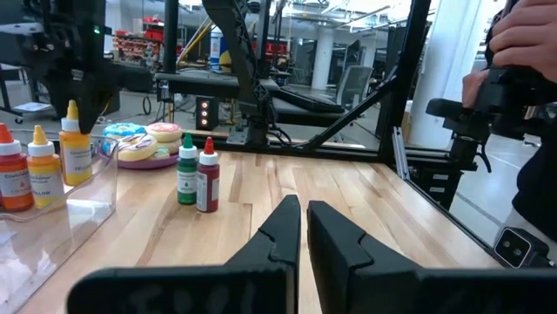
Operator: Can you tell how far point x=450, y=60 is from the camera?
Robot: Roughly 349.8 cm.
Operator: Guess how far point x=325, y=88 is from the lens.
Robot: Roughly 464.2 cm.
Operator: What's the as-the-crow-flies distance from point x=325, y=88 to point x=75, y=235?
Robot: Roughly 459.3 cm.
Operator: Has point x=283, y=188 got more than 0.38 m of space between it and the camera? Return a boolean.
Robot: True
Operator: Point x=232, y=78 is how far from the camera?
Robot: Roughly 109.8 cm.
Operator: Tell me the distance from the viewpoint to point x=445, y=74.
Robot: Roughly 355.9 cm.
